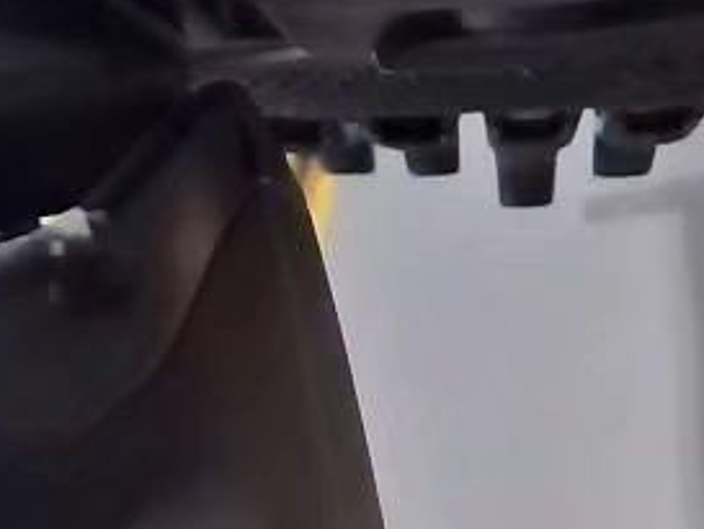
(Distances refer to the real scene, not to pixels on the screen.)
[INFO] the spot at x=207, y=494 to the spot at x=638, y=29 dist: 0.050 m
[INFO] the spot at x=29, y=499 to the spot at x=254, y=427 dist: 0.017 m
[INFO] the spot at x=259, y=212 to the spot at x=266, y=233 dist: 0.002 m
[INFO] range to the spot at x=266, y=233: 0.069 m
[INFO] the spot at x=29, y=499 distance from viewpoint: 0.057 m
